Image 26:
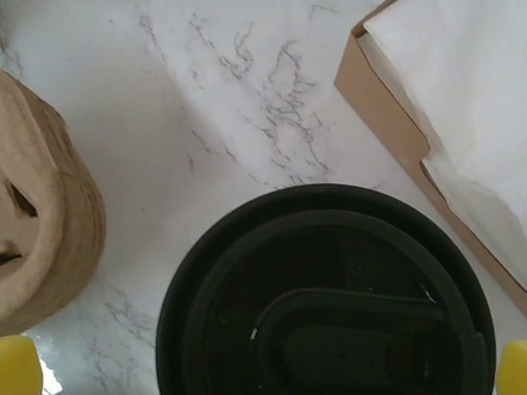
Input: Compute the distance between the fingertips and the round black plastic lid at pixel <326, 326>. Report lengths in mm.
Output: About 30 millimetres.
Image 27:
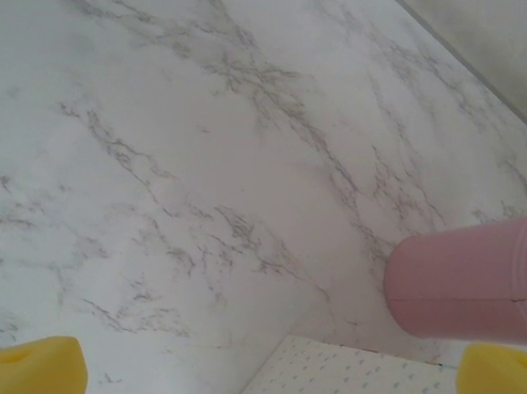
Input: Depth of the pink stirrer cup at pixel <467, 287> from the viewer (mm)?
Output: 325 millimetres, roughly.
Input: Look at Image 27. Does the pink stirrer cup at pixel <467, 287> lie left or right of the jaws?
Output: Right!
